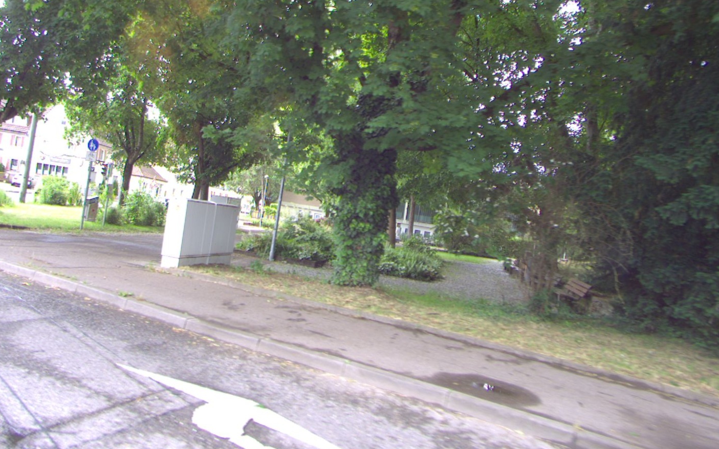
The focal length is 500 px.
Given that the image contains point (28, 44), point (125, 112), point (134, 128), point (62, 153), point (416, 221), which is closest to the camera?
point (28, 44)

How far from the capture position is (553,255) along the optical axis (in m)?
8.79

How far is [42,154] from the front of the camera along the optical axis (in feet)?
185

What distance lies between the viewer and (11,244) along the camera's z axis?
33.1ft

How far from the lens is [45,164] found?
56395 mm

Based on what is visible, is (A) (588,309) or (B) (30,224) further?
(B) (30,224)

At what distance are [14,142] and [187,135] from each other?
46859 mm

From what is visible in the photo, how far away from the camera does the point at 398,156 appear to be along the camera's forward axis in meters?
9.92

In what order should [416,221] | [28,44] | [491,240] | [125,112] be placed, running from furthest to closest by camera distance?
[416,221] → [125,112] → [28,44] → [491,240]

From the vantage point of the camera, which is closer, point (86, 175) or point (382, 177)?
point (382, 177)

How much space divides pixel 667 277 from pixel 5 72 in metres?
17.6

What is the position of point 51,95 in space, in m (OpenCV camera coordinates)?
(-10.92, -4.39, 17.05)

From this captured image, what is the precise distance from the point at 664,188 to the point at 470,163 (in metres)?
4.18

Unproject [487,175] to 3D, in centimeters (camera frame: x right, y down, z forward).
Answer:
(194, -73, 783)

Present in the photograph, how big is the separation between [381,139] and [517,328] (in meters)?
3.65

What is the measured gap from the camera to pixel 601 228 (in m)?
8.89

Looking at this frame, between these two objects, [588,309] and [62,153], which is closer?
[588,309]

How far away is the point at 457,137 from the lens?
7586mm

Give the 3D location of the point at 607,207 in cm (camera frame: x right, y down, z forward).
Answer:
(496, -34, 1053)

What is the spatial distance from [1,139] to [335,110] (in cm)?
6494

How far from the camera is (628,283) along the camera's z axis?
37.1 feet

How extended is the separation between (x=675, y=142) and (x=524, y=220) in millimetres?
2451

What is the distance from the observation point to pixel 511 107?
8.32m
